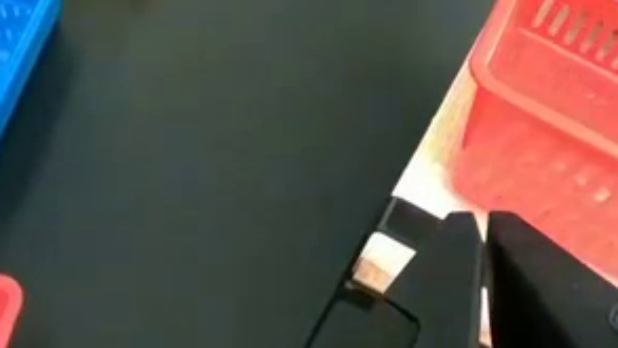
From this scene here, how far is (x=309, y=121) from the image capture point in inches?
16.22

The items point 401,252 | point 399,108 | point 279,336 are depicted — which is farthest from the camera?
point 399,108

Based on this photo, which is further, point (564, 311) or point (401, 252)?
point (401, 252)

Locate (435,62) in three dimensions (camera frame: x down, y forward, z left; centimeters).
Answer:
(-7.6, 46.1, -8.7)

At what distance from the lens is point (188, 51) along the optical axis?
42.2 cm

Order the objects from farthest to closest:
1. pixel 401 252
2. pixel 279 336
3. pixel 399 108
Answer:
pixel 399 108 > pixel 279 336 > pixel 401 252

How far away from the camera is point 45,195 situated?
355 millimetres

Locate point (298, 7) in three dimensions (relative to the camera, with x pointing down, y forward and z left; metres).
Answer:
(-0.111, 0.461, 0.005)

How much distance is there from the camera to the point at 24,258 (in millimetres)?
337

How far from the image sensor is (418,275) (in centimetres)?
8.1

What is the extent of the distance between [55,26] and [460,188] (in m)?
0.29

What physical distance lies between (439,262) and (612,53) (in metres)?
0.20

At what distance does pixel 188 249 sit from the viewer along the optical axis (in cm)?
35.4

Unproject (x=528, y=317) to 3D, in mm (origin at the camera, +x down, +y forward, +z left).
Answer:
(16, 76, -25)

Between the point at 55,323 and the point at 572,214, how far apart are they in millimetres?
234

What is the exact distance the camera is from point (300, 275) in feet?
1.17

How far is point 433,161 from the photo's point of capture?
228mm

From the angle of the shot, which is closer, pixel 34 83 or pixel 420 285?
pixel 420 285

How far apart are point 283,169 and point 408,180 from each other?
17.3 centimetres

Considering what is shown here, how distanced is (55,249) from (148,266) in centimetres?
4.1

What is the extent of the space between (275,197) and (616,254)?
0.22 m

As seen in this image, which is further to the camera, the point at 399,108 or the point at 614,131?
the point at 399,108

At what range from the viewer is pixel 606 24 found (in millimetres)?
246
